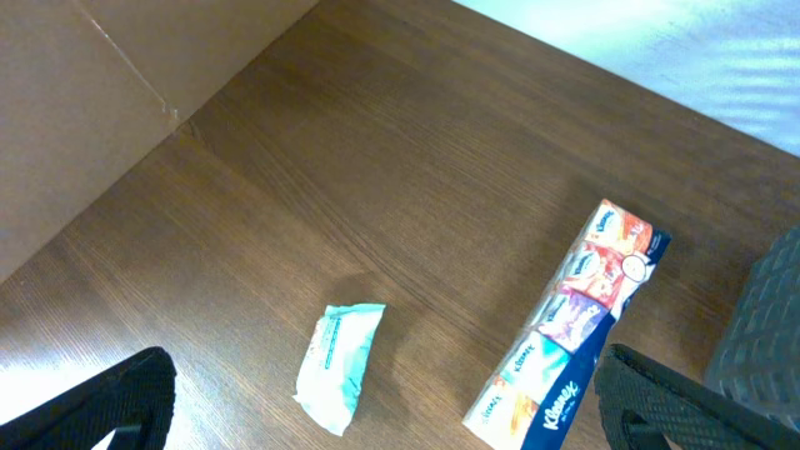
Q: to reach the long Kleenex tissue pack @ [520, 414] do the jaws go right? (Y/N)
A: Y.
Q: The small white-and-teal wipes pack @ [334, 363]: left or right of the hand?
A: Left.
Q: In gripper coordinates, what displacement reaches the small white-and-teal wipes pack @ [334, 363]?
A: 6.4 cm left, then 21.6 cm down, then 22.0 cm forward.
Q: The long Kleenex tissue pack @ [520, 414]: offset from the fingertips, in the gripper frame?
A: 10.3 cm right, then 22.6 cm down, then 17.0 cm forward.
